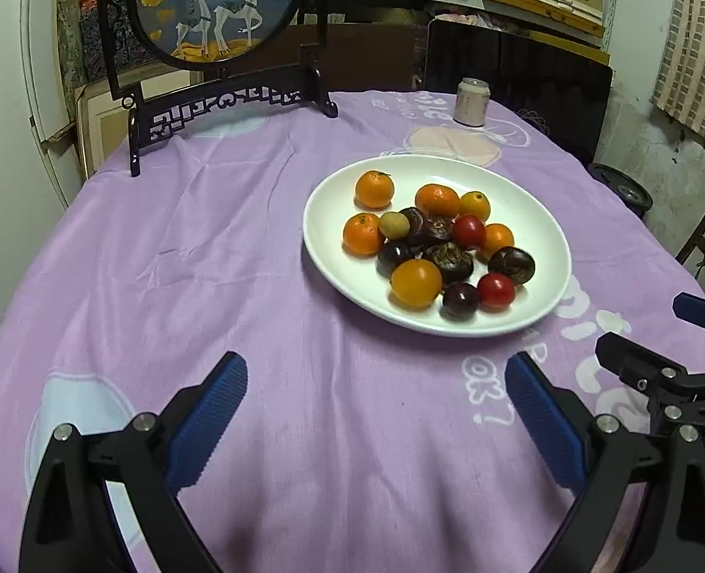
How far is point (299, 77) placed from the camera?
542 millimetres

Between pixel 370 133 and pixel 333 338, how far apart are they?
1.281 ft

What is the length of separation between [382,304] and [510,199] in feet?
0.70

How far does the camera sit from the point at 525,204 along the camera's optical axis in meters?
0.33

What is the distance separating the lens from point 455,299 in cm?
23.5

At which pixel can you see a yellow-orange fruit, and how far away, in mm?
(417,283), 237 mm

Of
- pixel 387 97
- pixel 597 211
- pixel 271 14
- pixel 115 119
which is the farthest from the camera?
pixel 115 119

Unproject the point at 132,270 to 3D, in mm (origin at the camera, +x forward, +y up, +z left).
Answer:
(279, 12, 221)

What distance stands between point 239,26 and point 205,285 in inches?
17.95

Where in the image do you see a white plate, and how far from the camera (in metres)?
(539, 221), 0.309 metres

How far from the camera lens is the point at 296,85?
1.815 ft

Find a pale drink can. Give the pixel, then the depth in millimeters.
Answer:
[473, 103], 522 millimeters

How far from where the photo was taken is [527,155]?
46.7 cm

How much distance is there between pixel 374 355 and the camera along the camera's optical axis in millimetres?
233

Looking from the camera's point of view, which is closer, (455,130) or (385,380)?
(385,380)

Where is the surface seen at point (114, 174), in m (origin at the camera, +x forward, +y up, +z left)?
(0.425, 0.175, 0.403)

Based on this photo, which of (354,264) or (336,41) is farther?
(336,41)

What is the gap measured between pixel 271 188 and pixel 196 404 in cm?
32.6

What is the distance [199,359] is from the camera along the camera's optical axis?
0.22m

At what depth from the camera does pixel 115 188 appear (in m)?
0.40
